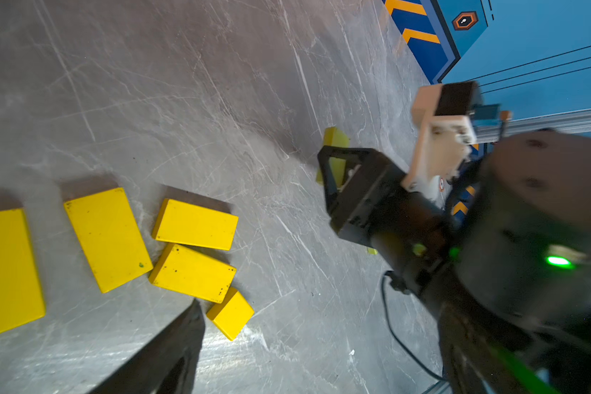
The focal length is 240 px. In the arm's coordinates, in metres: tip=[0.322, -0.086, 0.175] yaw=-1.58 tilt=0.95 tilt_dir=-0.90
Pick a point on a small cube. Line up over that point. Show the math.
Small cube: pixel (229, 314)
Where the gripper would land: (190, 255)
Offset right in the image: about 0.033 m
Offset up in the image: about -0.054 m
Image right, in the arm's axes = (cos(yaw), sin(yaw)) = (cos(-1.58), sin(-1.58)) = (-0.009, -1.000)
Image up, in the arm's axes = (-sin(yaw), cos(yaw)) = (1.000, -0.009)
Move = offset right * image right + offset up * image up = 0.033 * (-0.009, -1.000) + (-0.054) * (1.000, -0.009) = (-0.054, -0.033) m
Goal = tip + move = (0.322, -0.086) + (-0.054, -0.033) = (0.268, -0.119) m
Length of the move = sqrt((-0.054)^2 + (-0.033)^2) = 0.063 m
Lined up already (within 0.02 m)? 0.063 >= 0.02, so no
